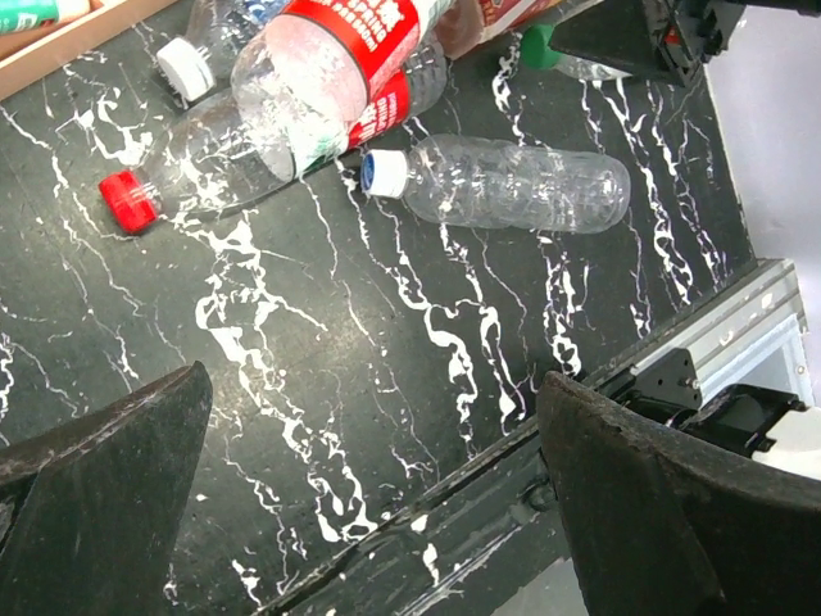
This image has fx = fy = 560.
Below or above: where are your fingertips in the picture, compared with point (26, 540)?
above
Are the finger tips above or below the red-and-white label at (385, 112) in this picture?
below
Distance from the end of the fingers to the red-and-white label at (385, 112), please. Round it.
roughly 25 cm
